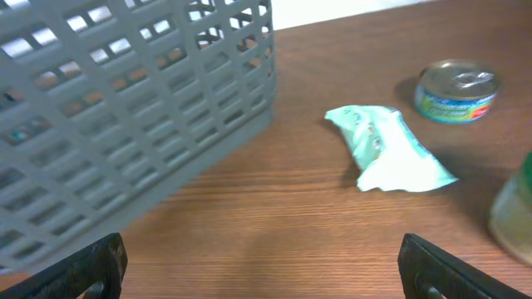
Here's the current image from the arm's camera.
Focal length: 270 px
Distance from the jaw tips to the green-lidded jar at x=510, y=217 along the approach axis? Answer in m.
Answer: around 0.077 m
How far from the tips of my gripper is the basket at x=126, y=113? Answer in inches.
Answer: around 7.0 in
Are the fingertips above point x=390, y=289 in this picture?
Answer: yes
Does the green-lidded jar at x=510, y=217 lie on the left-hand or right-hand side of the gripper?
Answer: right
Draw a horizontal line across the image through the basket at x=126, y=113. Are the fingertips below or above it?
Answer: below
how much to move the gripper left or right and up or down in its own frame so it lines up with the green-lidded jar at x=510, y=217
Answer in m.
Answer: right 0.169 m / down 0.048 m
